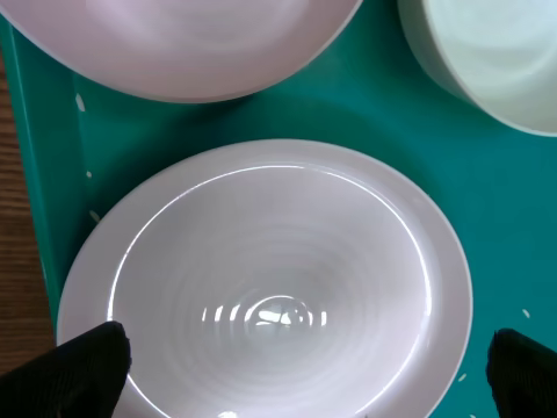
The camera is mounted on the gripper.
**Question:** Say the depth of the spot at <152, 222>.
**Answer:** It's 0.16 meters away.

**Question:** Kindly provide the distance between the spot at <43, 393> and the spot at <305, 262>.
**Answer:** roughly 0.13 meters

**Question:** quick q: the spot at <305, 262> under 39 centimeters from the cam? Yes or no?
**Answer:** yes

